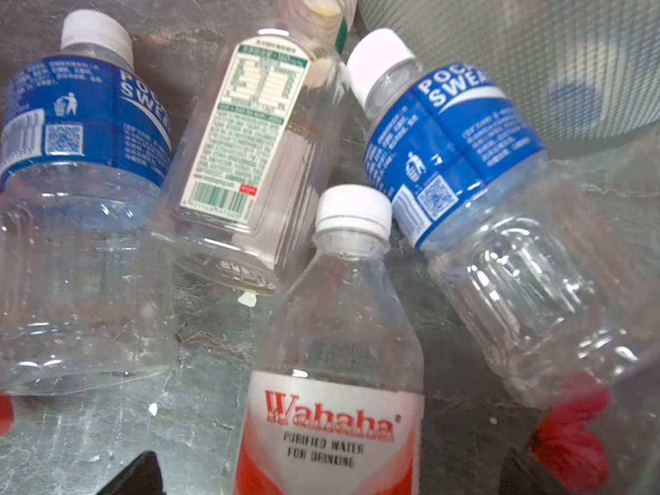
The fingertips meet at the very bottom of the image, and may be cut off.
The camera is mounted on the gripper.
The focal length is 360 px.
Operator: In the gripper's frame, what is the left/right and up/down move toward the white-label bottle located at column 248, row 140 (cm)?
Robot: left by 2.7; up by 6.7
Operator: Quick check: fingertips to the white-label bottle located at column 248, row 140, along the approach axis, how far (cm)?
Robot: 7.8
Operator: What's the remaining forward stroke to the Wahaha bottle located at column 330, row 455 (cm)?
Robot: 0.7
